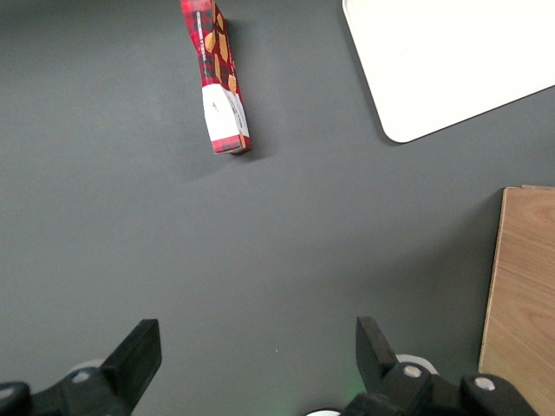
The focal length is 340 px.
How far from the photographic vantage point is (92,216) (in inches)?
23.22

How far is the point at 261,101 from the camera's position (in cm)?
55.9

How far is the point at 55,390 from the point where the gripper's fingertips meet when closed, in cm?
8.3

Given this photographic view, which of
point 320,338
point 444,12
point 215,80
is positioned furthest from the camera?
point 320,338

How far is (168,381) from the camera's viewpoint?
2.106ft

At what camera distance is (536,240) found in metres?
0.499

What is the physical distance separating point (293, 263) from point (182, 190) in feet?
0.764

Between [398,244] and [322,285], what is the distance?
154 millimetres

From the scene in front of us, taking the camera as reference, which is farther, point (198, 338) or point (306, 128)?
point (198, 338)

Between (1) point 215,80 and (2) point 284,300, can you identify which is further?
(2) point 284,300

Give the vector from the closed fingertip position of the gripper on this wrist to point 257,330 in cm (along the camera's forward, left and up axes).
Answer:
(46.0, 3.0, -16.7)

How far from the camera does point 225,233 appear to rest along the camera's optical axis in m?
0.594

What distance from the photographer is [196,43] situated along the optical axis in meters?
0.449

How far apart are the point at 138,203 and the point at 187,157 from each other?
12.0 centimetres

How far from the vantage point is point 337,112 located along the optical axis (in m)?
0.560

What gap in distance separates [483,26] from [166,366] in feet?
2.649

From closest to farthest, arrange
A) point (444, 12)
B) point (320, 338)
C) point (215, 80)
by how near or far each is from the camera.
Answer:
point (215, 80) → point (444, 12) → point (320, 338)

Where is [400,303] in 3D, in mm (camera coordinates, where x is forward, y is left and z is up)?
(614, -220, -167)

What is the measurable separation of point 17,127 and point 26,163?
2.37 inches

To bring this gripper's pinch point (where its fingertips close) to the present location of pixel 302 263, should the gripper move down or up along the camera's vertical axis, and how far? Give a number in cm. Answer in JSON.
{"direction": "down", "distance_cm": 3.9}

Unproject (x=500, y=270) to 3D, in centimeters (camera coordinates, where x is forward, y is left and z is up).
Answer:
(57.4, -37.9, -10.0)

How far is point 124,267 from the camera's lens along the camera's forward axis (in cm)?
60.5

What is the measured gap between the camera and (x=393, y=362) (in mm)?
112

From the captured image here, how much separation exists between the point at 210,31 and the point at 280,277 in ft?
1.328

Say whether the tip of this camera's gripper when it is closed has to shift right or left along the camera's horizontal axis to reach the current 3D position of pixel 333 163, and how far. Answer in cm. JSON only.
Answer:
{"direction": "right", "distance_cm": 10.3}

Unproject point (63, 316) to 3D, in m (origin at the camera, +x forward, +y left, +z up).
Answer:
(0.621, 0.402, -0.194)

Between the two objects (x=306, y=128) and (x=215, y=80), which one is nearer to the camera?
(x=215, y=80)
